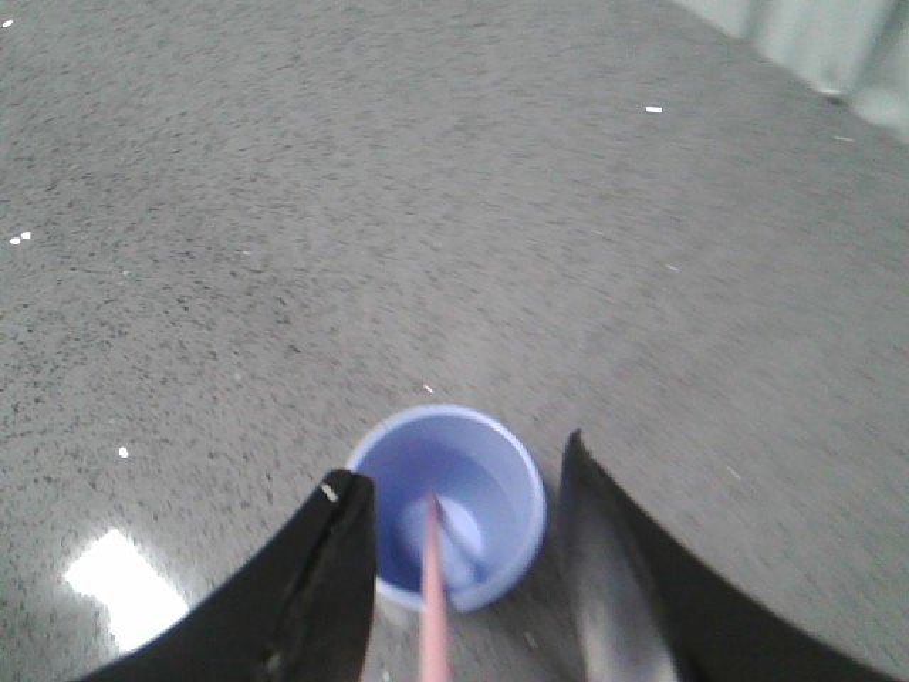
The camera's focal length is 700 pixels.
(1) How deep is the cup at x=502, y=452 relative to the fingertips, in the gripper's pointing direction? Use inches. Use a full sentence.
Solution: Along the tool axis, the cup at x=502, y=452 sits beyond the tool tip by 6.0 inches.
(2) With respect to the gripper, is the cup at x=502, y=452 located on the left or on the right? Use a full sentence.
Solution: To line up with the cup at x=502, y=452, the gripper must shift right.
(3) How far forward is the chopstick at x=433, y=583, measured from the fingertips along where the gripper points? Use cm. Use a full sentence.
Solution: The chopstick at x=433, y=583 lies ahead of the gripper tips, along the gripper axis, by 8.6 centimetres.
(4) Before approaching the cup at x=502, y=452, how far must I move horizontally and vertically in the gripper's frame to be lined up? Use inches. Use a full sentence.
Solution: To center the cup at x=502, y=452 on the tool axis, the gripper moves 0.7 inches to the right and 3.1 inches down.
